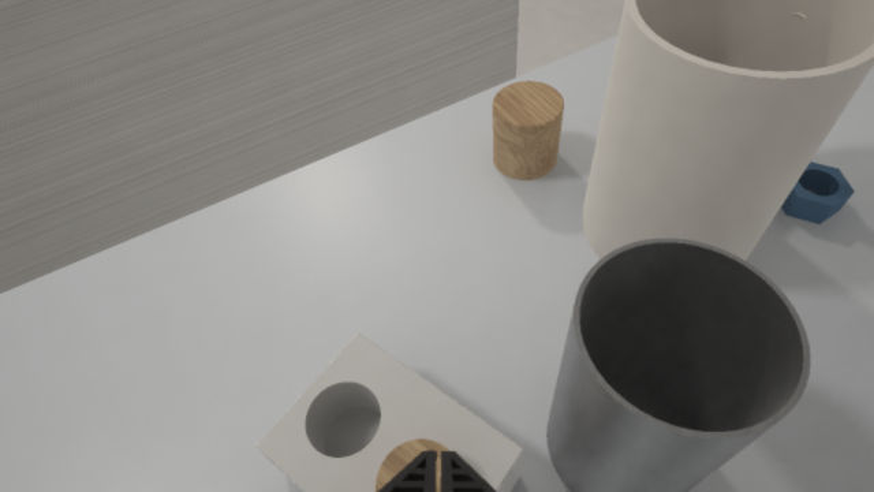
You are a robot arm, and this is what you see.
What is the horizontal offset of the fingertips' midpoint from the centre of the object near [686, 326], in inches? ~3 in
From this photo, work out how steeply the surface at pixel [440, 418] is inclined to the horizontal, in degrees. ~0 degrees
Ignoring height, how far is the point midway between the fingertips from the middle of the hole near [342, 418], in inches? ~2 in
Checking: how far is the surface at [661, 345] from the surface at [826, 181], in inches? ~6 in
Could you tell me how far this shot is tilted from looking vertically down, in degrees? ~37 degrees
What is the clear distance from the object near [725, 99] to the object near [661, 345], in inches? ~2 in
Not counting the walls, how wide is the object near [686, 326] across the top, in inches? ~2 in
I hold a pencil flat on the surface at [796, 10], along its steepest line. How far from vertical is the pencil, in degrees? ~0 degrees
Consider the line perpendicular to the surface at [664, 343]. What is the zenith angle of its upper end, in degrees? ~90 degrees
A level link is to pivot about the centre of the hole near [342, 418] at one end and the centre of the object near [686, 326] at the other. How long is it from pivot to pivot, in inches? ~4 in
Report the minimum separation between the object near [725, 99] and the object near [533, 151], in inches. ~1 in
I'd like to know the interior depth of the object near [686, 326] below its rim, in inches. ~3 in
